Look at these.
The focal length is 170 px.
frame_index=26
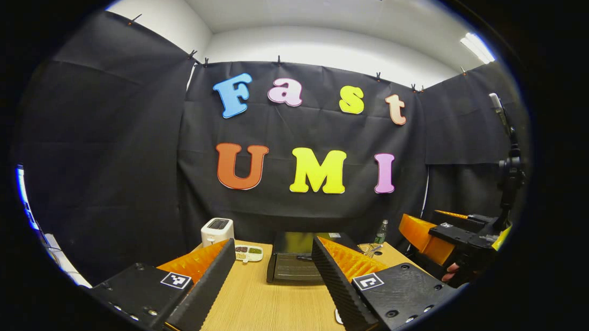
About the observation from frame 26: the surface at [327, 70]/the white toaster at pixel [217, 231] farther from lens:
The surface at [327, 70].
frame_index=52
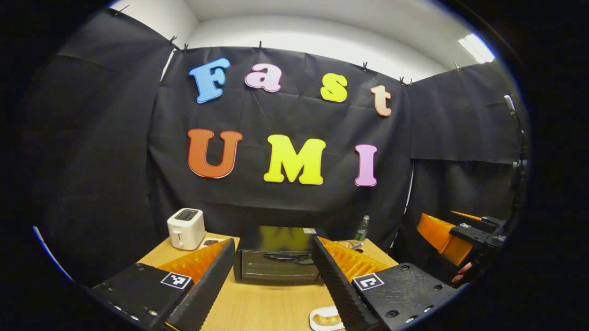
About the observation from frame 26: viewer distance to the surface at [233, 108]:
92.2 cm.
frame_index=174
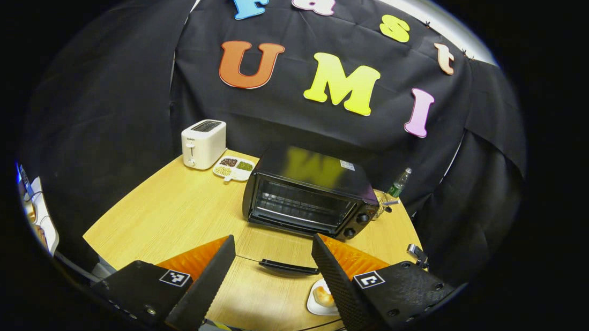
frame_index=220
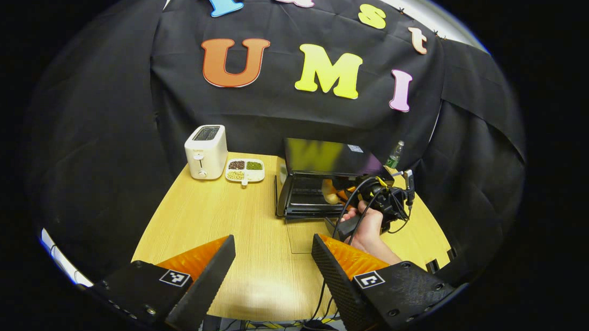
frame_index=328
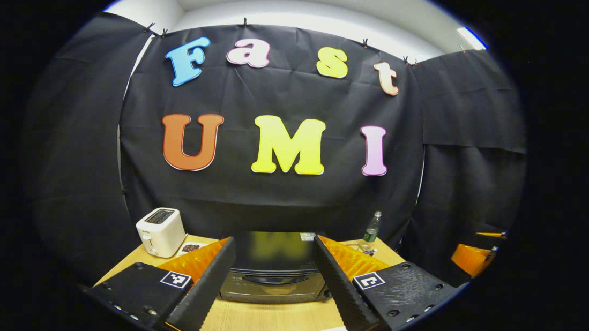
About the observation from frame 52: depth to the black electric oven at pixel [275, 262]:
42.3 cm.
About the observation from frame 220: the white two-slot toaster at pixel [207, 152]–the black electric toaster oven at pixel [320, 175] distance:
35.1 cm.
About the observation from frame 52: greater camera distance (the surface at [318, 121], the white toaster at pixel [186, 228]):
The surface at [318, 121].
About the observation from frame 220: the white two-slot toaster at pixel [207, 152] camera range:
48.2 cm.
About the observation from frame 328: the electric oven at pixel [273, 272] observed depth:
27.2 cm.
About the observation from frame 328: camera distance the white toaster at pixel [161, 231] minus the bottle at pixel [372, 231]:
-21.1 cm.
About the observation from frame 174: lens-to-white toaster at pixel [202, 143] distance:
51.1 cm.
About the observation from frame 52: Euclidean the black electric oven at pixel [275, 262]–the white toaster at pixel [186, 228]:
37.9 cm.
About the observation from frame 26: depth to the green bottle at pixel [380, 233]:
74.0 cm.
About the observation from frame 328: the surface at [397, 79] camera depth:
76.7 cm.
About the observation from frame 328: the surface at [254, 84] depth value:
67.3 cm.
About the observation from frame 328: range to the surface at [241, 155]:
68.5 cm.
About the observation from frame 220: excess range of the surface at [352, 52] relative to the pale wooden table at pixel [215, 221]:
20.8 cm.
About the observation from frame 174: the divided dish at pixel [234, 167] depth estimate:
61.3 cm.
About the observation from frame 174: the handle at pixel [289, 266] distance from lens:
30.1 cm.
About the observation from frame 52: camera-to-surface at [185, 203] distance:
77.0 cm.
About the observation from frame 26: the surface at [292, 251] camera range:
47.0 cm.
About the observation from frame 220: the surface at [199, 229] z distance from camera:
37.4 cm.
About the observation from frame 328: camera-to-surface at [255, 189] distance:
70.7 cm.
